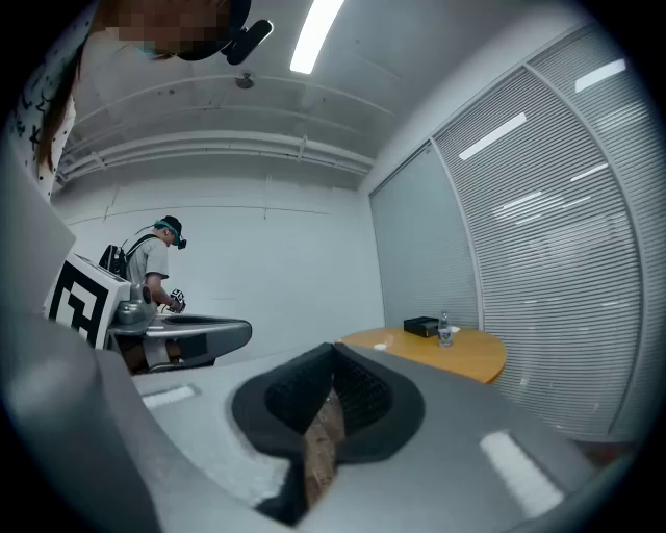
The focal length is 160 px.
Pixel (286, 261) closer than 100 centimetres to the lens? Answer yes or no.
No.
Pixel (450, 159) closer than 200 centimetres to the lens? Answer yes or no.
Yes.
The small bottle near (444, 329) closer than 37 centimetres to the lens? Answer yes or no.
No.
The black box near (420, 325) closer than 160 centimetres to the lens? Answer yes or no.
Yes.
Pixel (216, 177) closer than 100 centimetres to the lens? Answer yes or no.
No.
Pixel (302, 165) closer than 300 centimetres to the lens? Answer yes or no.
Yes.
